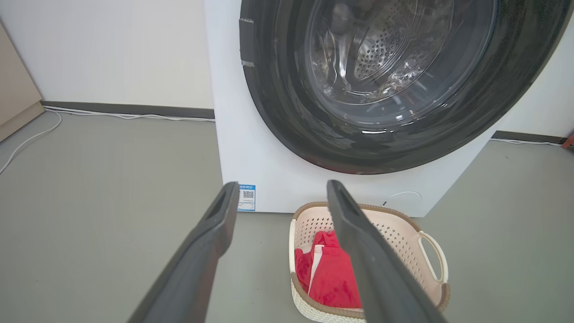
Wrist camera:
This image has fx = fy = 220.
Query: distance from camera to point (440, 93)?
Result: 0.461 metres
Query: what depth is point (372, 102) at
Result: 0.486 metres
Query: What's the distance to point (433, 64) from the camera position?
Result: 0.438 metres
